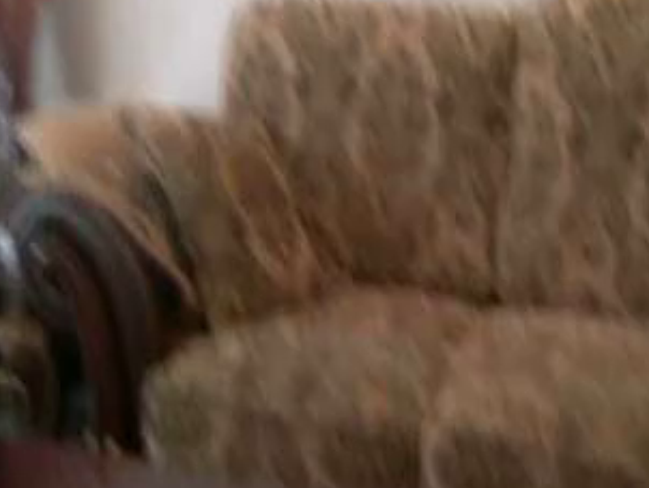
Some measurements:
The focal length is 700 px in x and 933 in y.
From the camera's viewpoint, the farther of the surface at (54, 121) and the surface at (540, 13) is the surface at (54, 121).
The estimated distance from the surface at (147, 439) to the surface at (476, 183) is 0.85 metres.
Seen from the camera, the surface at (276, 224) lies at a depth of 1.56 metres.
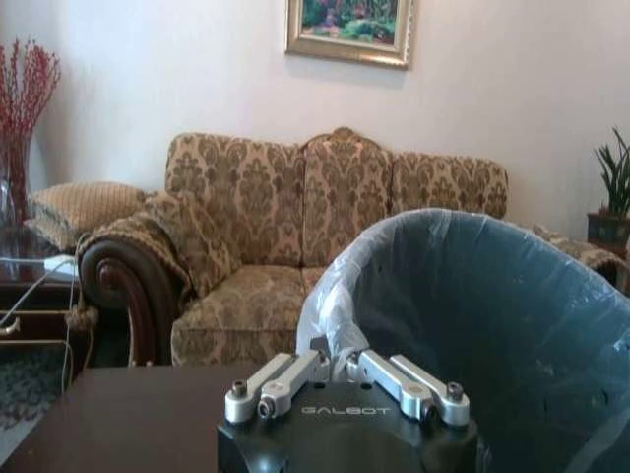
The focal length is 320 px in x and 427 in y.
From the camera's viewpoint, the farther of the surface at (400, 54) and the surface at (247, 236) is the surface at (400, 54).
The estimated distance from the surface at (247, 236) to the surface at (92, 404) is 1.12 metres.
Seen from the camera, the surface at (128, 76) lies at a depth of 1.91 metres.
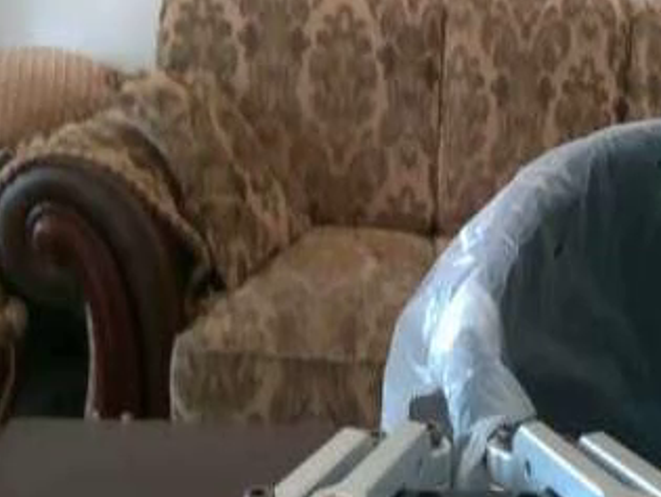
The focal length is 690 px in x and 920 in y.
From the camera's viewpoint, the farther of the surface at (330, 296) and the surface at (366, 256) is the surface at (366, 256).
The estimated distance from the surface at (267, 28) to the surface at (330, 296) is 0.69 metres.
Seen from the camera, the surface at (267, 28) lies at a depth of 1.82 metres.
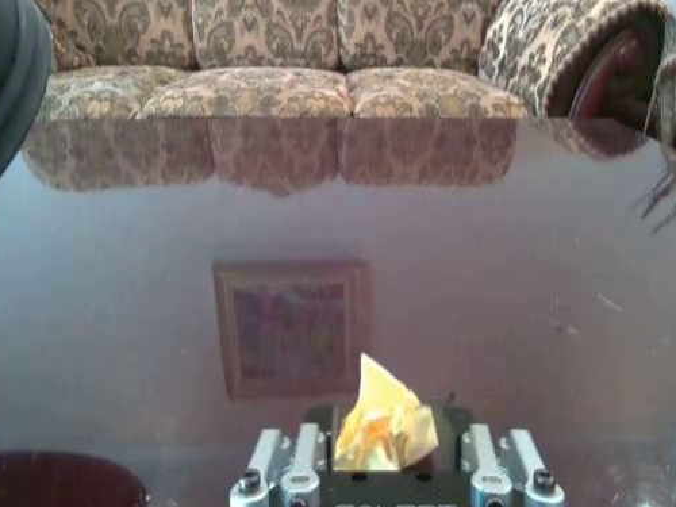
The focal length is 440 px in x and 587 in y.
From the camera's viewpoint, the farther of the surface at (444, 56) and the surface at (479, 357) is the surface at (444, 56).
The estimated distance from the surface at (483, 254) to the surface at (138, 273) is 0.33 metres.
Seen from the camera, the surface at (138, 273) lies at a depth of 0.41 metres.
